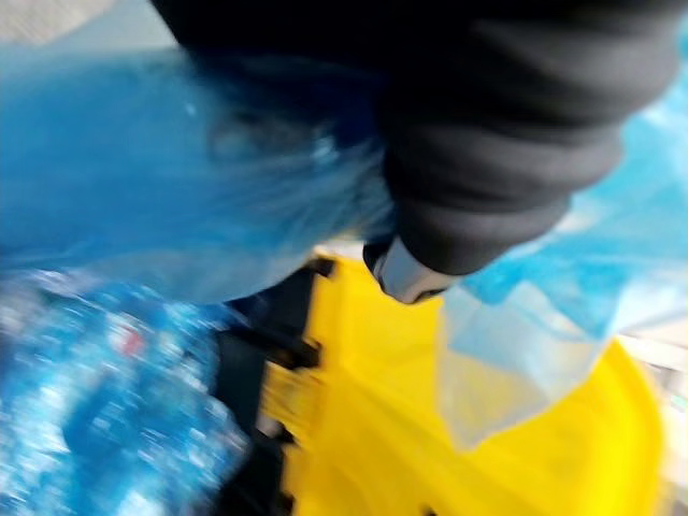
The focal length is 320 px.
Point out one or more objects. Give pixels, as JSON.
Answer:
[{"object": "lid", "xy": [430, 430]}, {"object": "blue bag", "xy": [160, 192]}]

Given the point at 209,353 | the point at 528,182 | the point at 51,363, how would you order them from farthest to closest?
1. the point at 209,353
2. the point at 51,363
3. the point at 528,182

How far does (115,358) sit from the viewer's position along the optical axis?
29.8 centimetres

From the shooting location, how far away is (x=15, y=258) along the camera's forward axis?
0.150 metres

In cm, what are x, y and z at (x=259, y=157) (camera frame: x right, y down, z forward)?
(-2.7, -3.1, 9.2)

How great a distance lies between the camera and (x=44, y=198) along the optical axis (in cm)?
12.9

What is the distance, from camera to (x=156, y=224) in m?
0.118

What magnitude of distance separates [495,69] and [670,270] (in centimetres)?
11.2

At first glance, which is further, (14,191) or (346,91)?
(14,191)

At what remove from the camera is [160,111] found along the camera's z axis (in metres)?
0.093

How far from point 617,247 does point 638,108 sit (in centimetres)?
5.5

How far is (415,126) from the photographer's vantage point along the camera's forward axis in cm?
6.0

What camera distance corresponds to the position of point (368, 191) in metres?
0.094

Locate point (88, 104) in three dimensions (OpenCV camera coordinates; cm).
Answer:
(-8.3, -5.1, 10.1)

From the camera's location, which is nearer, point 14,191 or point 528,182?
point 528,182

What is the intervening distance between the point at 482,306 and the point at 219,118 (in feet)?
0.327

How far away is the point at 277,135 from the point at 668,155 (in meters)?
0.105

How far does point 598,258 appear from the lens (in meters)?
0.101
